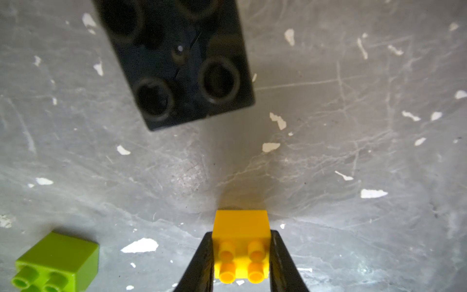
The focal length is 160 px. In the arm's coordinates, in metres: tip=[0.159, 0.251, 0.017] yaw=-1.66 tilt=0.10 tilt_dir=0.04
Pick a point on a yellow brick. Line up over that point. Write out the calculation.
Yellow brick: at (242, 230)
Spot straight below the gripper: (240, 240)
Error right in the image ≈ 0.001 m
Error up in the image ≈ 0.011 m
Image right, in the arm's axes = (cos(yaw), sin(yaw)) = (cos(-1.66), sin(-1.66)) = (-0.089, -0.996)
Image up, in the arm's axes = (-sin(yaw), cos(yaw)) = (0.996, -0.089)
Move = error right × image right + error up × image up = 0.001 × (-0.089, -0.996) + 0.011 × (0.996, -0.089) = (0.011, -0.002) m
Goal = tip + move = (0.159, 0.251) + (0.011, -0.002) = (0.170, 0.249) m
Distance to move = √(0.011² + (-0.002)²) = 0.011 m
Lined up already (within 0.02 m)? 0.011 < 0.02, so yes
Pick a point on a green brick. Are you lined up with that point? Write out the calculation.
Green brick: at (57, 267)
Spot straight below the gripper: (240, 240)
Error right in the image ≈ -0.108 m
Error up in the image ≈ -0.017 m
Image right, in the arm's axes = (cos(yaw), sin(yaw)) = (cos(-1.66), sin(-1.66)) = (-0.089, -0.996)
Image up, in the arm's axes = (-sin(yaw), cos(yaw)) = (0.996, -0.089)
Move = error right × image right + error up × image up = -0.108 × (-0.089, -0.996) + (-0.017) × (0.996, -0.089) = (-0.007, 0.109) m
Goal = tip + move = (0.159, 0.251) + (-0.007, 0.109) = (0.152, 0.360) m
Distance to move = √((-0.007)² + 0.109²) = 0.109 m
Lined up (within 0.02 m)? 0.109 ≥ 0.02, so no
